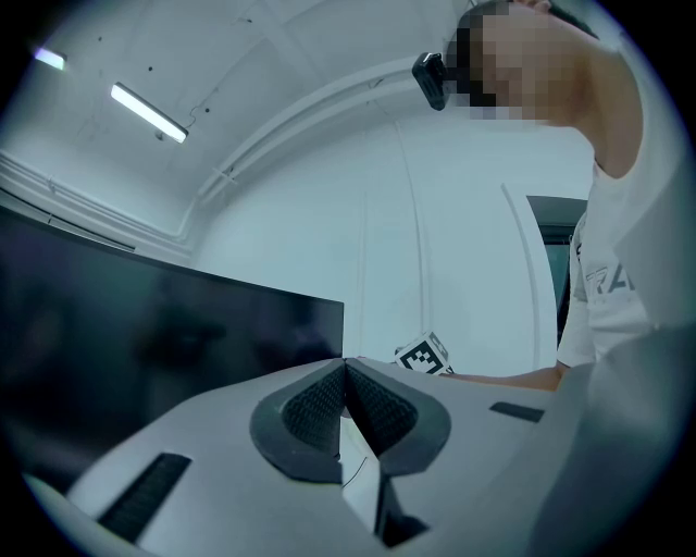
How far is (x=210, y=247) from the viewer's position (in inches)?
83.51

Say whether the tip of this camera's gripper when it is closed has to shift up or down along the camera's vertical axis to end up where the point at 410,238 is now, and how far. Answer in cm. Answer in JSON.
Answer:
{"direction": "up", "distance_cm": 26.2}

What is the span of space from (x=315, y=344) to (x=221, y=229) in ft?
8.863

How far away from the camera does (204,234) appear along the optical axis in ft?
7.916

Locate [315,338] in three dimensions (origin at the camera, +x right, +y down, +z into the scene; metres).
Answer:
(-0.050, 0.106, 0.275)

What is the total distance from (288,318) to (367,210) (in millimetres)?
925

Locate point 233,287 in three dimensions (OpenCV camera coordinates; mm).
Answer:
(-136, 12, 178)

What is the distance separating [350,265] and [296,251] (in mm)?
477

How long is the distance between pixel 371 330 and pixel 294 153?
2.113 metres

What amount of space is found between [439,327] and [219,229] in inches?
116.99

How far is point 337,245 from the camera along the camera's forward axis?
102.7 cm

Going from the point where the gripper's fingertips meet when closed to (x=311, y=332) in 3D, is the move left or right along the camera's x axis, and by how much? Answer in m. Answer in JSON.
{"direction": "left", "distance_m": 0.064}

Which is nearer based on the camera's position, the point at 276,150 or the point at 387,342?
the point at 387,342

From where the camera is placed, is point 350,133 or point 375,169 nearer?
point 375,169

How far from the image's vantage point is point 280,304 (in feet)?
0.755

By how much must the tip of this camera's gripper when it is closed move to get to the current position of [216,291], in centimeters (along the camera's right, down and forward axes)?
(-15.5, -3.9, 5.2)

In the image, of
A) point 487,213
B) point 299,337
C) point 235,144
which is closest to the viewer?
point 299,337

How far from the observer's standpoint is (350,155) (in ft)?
3.985

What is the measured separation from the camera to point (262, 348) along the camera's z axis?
0.195 m

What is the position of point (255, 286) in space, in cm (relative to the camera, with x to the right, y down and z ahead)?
(-11.9, 1.1, 20.3)

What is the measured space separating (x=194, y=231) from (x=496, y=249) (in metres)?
3.906

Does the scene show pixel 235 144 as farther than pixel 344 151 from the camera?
Yes

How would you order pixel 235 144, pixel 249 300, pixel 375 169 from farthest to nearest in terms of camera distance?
pixel 235 144, pixel 375 169, pixel 249 300

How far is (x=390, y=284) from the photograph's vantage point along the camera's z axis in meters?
0.810

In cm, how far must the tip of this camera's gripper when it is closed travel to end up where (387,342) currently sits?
70.6

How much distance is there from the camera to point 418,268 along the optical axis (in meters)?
0.767

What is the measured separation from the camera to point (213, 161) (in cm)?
190.0
